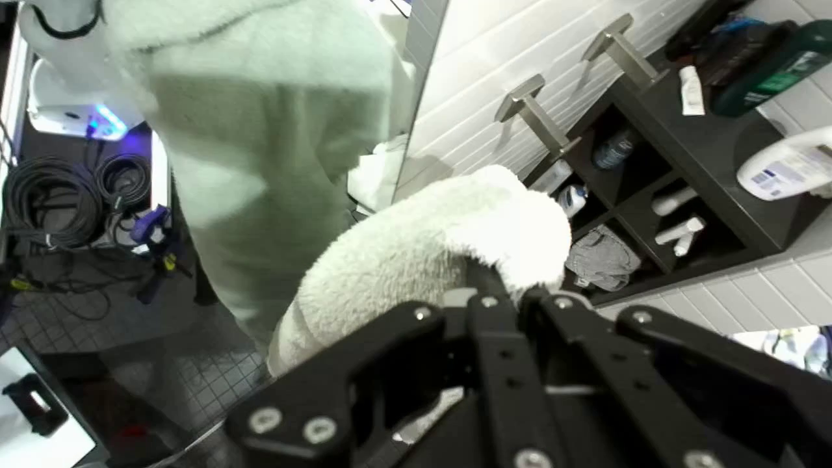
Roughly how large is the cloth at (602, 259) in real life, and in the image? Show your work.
True size ≈ 17.7 cm
Edges: (578, 240), (628, 280)
Size in the image = sqrt((628 - 578)^2 + (280 - 240)^2) = 64 px
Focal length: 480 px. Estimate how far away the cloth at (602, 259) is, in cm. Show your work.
Distance from the camera = focal length * true size / size in the image = 480 * 17.7 / 64 = 132.8 cm
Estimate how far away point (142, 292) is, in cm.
93.0
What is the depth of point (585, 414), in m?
0.09
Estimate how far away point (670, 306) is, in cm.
120.3
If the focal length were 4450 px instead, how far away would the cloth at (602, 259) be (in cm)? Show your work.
Distance from the camera = focal length * true size / size in the image = 4450 * 17.7 / 64 = 1230.7 cm
